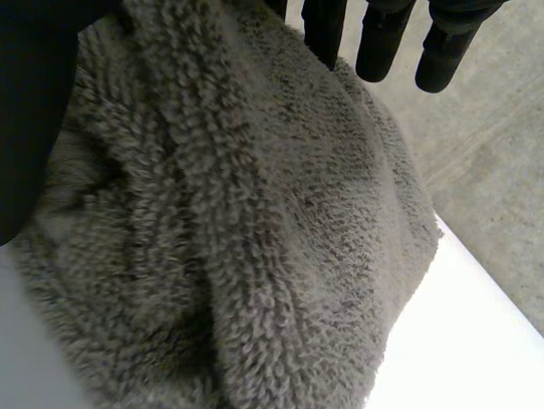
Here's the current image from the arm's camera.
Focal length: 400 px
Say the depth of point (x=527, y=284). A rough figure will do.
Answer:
59 cm.
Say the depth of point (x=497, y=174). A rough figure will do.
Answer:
62 cm.
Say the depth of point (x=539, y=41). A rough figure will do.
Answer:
60 cm.
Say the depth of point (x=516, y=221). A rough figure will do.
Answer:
60 cm.
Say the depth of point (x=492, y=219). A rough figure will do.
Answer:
62 cm.
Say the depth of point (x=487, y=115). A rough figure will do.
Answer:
63 cm.
